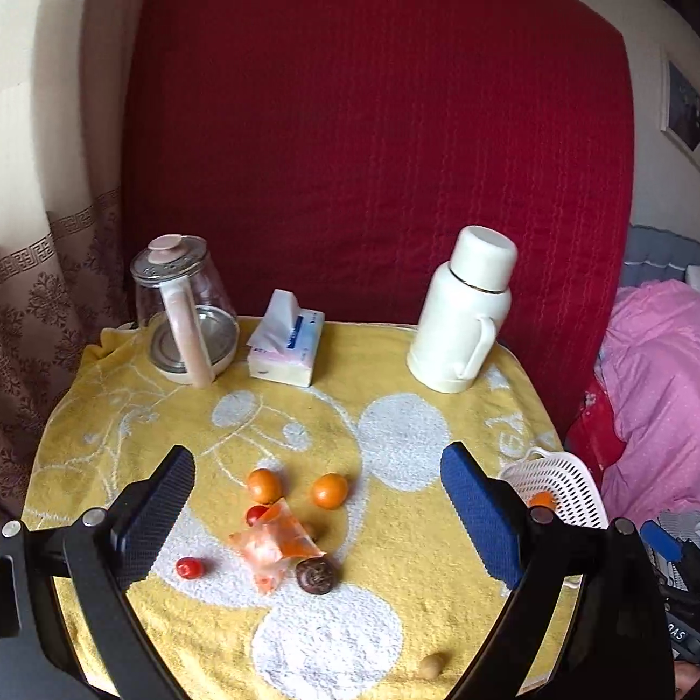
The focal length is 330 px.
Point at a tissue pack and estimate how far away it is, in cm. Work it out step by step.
Pixel: (288, 343)
Edge pixels: (275, 382), (294, 295)
Apparent size = sqrt((294 - 275)^2 + (382 - 295)^2) = 89 px
Physical size: about 13.9 cm
Depth = focal length * physical size / apparent size = 330 * 13.9 / 89 = 51.5 cm
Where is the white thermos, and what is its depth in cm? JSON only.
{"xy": [466, 313], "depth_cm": 40.1}
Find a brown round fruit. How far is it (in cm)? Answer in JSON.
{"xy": [316, 575], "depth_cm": 27.6}
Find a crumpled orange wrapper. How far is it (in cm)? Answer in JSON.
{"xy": [274, 545], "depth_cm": 27.3}
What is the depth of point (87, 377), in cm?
42.7
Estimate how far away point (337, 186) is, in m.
0.812
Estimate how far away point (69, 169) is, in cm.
53.3
